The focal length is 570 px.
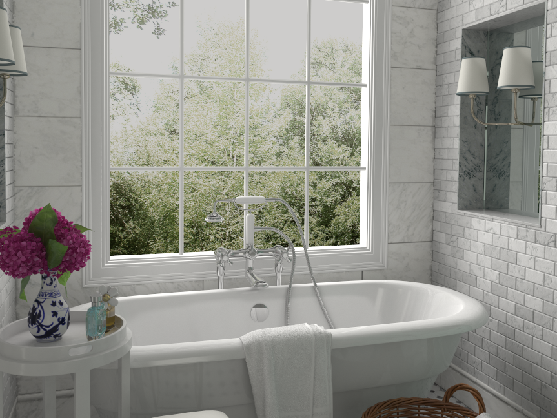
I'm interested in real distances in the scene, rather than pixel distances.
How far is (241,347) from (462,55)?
2.20 m

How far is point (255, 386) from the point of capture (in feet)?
7.46

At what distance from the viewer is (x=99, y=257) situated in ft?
10.4

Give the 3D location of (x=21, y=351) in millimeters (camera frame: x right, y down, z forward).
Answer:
(-791, 438, 1814)

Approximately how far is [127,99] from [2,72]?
18.1 ft

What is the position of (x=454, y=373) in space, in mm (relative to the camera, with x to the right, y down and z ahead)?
(1086, 1011, 3584)

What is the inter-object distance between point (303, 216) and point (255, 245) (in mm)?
875

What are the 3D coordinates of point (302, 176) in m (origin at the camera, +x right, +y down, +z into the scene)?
(0.37, -0.51, 8.83)

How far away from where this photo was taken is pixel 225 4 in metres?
8.21

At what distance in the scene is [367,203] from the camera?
3.60m

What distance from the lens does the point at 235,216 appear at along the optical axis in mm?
8601

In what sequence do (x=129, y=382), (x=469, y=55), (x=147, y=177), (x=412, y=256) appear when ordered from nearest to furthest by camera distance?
(x=129, y=382) < (x=469, y=55) < (x=412, y=256) < (x=147, y=177)

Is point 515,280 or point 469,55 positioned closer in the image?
point 515,280

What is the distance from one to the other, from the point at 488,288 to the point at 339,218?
5885mm

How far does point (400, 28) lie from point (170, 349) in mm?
2419

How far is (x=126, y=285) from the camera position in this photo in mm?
3223

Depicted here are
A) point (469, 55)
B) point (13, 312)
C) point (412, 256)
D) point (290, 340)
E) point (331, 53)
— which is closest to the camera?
point (290, 340)

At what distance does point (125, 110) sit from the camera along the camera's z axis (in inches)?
314

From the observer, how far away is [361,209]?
12.1ft

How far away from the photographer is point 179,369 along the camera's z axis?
7.50 feet

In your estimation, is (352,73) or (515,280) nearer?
(515,280)

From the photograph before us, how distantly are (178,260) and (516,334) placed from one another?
1.87 meters

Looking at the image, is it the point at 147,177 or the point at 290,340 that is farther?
the point at 147,177
